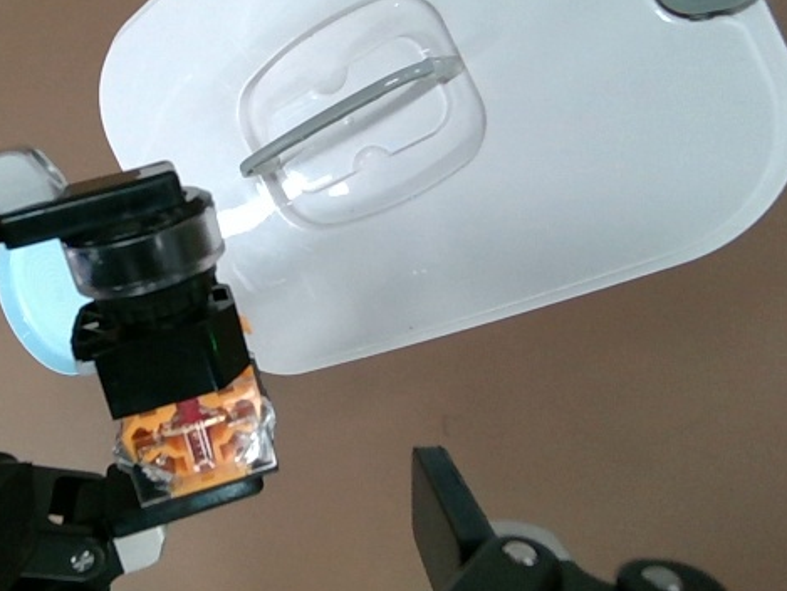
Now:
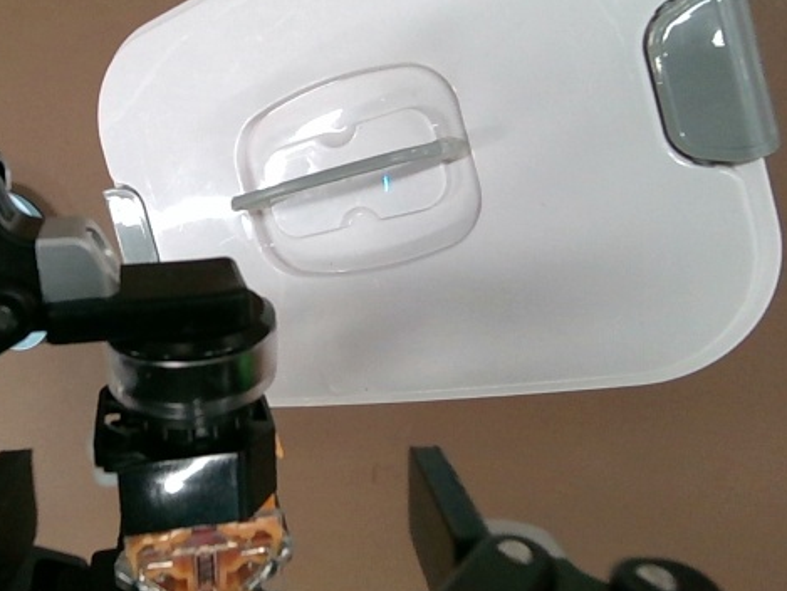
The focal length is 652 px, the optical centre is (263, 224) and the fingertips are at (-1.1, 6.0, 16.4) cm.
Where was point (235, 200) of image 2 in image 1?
[243, 165]
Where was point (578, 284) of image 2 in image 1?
[596, 175]
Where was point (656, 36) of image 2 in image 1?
out of view
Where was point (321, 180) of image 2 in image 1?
[320, 123]
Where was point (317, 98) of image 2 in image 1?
[307, 49]
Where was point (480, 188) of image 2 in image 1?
[481, 100]
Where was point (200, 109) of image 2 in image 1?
[196, 88]
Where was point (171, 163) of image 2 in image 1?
[180, 148]
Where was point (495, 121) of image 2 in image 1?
[482, 28]
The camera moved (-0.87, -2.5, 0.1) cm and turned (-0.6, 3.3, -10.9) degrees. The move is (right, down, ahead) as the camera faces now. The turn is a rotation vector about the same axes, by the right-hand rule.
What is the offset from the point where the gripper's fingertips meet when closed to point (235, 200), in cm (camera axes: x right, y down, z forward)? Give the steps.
In image 1: (243, 165)
Lens distortion: small
With the camera's turn undone = (243, 165) rotated by (0.6, -3.3, 10.9) degrees = (218, 152)
Disparity in y = 152 - 200 = -48 px
Pixels from centre = 152 - 224 = -72 px
Depth = (focal length * move down - pixels from centre * move ahead) / disparity = (652 * (-2.5) - (-72) * 0.1) / (-48) = (-1630 - (-7.2)) / (-48) = -1622.8 / (-48) = 33.8 cm
Right of the camera = (x - centre x) * depth / focal length = (235 - 263) * 33.8 / 652 = -1.5 cm
Down from the camera = (y - centre y) * depth / focal length = (200 - 224) * 33.8 / 652 = -1.2 cm
From the fingertips = (right, down, depth) - fingertips = (-1.5, -1.2, 33.8) - (-1.1, 6.0, 16.4) = (-0.4, -7.2, 17.4) cm
If I closed now, would that point be between the fingertips? no
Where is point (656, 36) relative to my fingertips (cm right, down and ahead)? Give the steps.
In image 1: out of view, so can't triangulate
Depth by eye ~ 24.4 cm
Right of the camera ~ 14.9 cm
Down from the camera ~ -7.1 cm
From the fingertips = (right, down, depth) - fingertips = (14.9, -7.1, 24.4) - (-1.1, 6.0, 16.4) = (16.0, -13.1, 8.0) cm
If I closed now, would that point be between the fingertips? no
